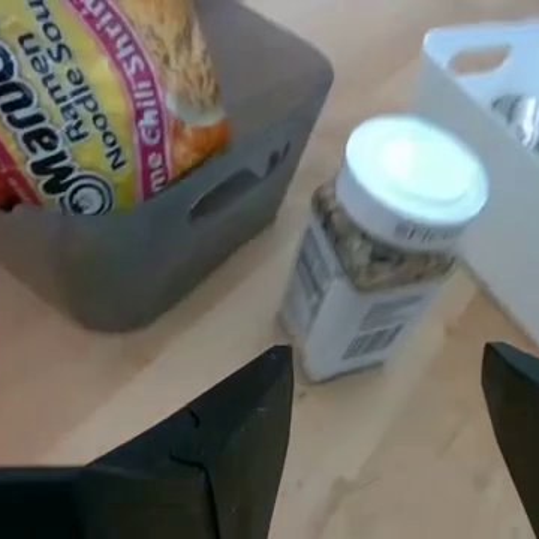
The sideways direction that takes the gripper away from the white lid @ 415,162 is left.
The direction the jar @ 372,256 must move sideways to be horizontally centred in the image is left.
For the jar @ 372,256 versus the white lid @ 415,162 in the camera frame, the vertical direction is down.
